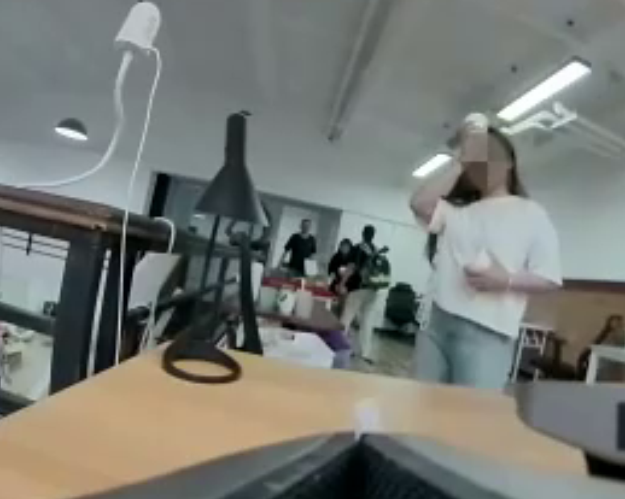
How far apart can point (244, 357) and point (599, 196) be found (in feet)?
14.466

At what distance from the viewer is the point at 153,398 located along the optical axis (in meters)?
0.471

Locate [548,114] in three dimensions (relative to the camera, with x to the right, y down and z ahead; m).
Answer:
(2.124, -1.245, 2.787)

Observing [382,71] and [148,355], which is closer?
[148,355]

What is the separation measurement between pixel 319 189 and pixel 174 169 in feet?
7.319

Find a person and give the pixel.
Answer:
(481,271)

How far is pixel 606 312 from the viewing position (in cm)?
306.0

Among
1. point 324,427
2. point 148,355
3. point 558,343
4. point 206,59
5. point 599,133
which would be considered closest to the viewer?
point 324,427

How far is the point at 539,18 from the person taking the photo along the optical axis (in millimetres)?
2401

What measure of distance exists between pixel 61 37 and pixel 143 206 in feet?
8.876

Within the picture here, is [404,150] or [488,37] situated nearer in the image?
[488,37]

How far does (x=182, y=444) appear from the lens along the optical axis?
0.372m

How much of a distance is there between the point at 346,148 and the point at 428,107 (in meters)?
1.491

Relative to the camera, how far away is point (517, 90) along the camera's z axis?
11.185ft

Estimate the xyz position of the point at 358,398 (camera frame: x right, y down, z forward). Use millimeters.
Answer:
(82, 278, 639)

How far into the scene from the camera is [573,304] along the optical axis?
3.539m

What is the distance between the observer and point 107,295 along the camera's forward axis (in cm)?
67.8

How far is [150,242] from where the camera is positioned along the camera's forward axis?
83.8cm
